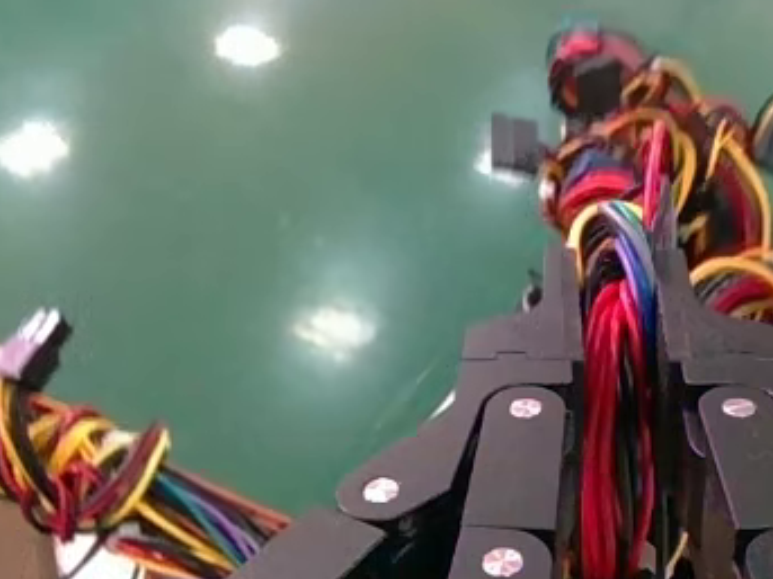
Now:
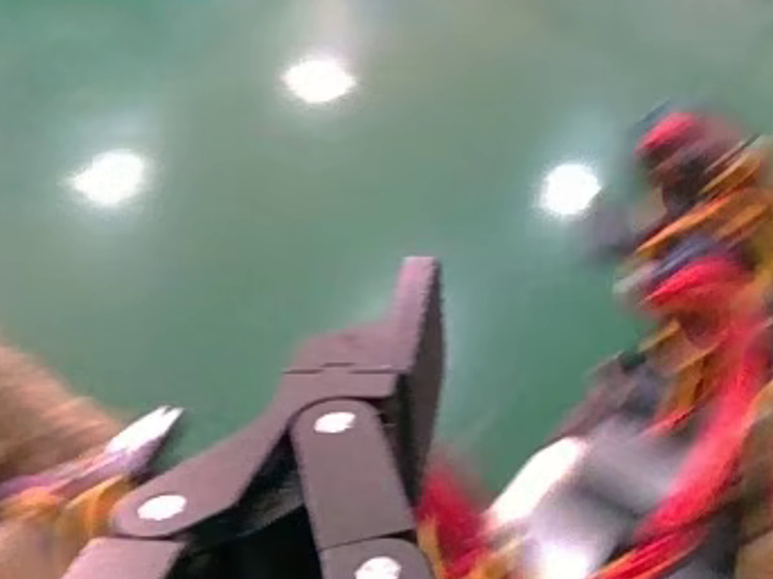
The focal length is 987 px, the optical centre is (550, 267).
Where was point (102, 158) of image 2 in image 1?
[17, 125]
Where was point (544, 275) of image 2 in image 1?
[480, 236]
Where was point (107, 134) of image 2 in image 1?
[22, 99]
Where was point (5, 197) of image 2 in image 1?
out of view
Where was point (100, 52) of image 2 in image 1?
[12, 14]
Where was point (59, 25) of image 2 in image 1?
out of view
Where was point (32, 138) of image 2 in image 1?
out of view
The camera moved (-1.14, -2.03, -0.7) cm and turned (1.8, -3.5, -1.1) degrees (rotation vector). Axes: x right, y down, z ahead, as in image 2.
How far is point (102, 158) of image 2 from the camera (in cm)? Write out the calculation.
In image 1: (17, 125)
Lens distortion: small
With the camera's turn undone = (17, 125) rotated by (-1.8, 3.5, 1.1) degrees = (97, 151)
Disparity in y = 151 - 158 = -7 px, too small to triangulate
Depth by eye ≈ 212.6 cm
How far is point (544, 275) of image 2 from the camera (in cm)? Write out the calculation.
In image 1: (480, 236)
Lens distortion: small
With the camera's turn undone = (480, 236) rotated by (-1.8, 3.5, 1.1) degrees = (541, 266)
Disparity in y = 266 - 275 = -9 px, too small to triangulate
Depth by eye ≈ 213.2 cm
